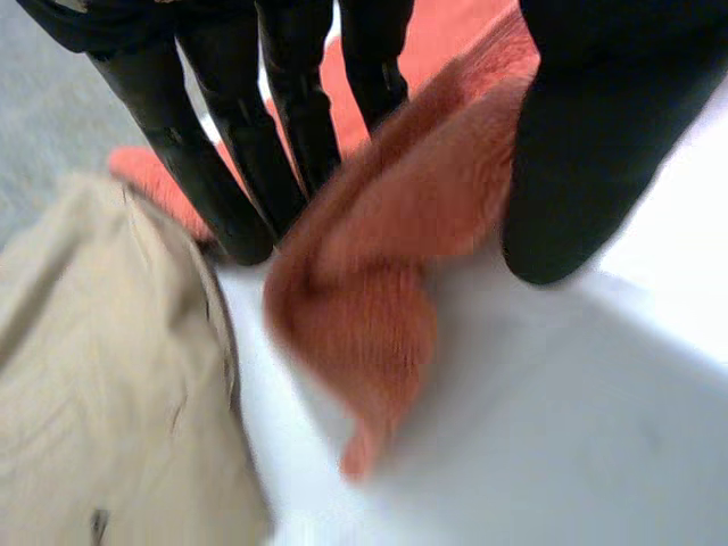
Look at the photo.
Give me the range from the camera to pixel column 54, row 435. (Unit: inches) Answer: 7.0 in
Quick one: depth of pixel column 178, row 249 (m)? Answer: 0.205 m
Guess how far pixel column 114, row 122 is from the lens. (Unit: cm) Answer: 49.5 cm
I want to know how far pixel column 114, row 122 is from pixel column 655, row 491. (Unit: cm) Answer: 57.0 cm
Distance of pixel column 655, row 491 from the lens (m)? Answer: 0.099 m
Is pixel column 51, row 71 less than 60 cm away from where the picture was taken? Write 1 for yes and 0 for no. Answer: 1
